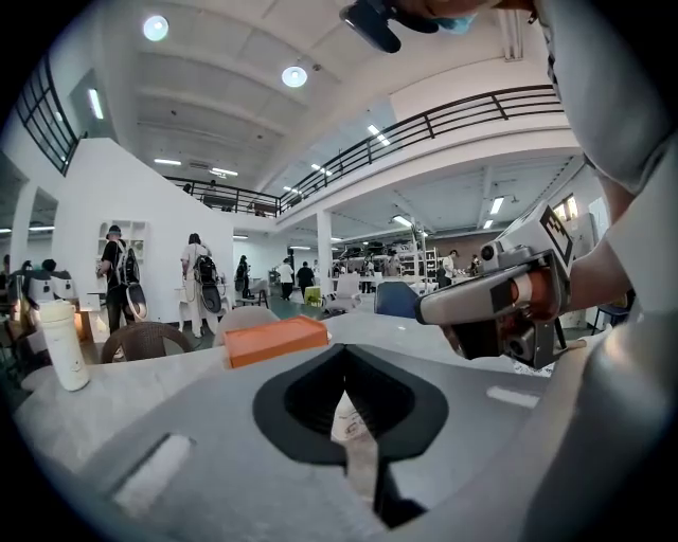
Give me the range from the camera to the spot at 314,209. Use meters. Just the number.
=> 3.76
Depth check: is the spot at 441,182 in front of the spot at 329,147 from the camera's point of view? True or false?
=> True
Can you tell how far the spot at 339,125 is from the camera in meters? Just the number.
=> 3.54
